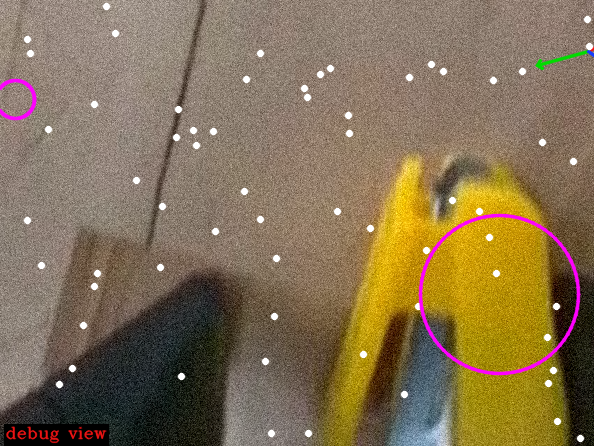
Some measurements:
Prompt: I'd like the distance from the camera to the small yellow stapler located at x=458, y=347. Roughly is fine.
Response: 9 centimeters

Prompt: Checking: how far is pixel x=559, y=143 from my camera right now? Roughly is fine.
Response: 10 centimeters

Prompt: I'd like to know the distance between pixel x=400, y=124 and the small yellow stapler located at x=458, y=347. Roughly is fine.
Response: 3 centimeters

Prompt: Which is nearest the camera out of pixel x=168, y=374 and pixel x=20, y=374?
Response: Pixel x=168, y=374

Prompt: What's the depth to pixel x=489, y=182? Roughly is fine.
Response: 9 centimeters

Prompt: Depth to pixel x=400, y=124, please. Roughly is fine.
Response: 10 centimeters

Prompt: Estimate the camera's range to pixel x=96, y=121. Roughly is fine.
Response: 10 centimeters

